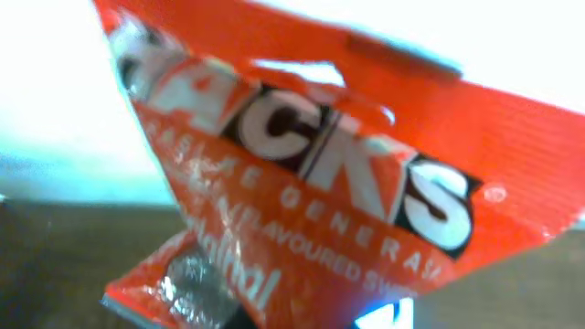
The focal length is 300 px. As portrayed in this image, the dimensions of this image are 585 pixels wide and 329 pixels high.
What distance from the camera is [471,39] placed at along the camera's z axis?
15.1cm

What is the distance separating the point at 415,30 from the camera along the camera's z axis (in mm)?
152

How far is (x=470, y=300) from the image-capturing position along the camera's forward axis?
0.884ft

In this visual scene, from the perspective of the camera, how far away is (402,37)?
0.156m

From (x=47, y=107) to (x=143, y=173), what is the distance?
14.4cm

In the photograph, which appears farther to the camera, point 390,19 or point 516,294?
point 516,294

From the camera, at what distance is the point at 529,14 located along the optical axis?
5.34 inches

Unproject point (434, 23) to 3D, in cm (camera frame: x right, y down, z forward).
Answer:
(7.2, -7.0, 14.7)

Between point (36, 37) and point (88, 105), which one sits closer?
point (36, 37)

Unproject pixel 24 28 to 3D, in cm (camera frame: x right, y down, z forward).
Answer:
(-19.0, -9.6, 21.1)

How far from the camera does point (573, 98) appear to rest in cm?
17.1

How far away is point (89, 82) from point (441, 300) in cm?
37.3

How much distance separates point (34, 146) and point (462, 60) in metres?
0.477

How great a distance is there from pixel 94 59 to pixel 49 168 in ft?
0.963

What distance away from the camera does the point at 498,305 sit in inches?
10.25

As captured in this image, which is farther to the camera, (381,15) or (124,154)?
(124,154)

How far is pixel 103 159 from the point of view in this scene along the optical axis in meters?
0.379
